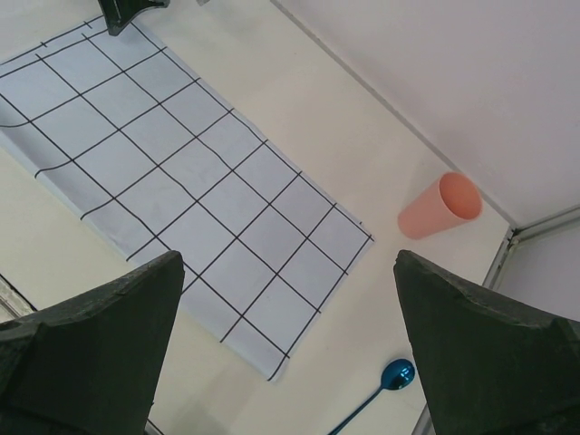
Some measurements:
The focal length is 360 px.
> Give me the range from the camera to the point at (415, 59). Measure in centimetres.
69.8
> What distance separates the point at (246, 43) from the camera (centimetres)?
70.7
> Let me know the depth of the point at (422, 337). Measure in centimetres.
11.9
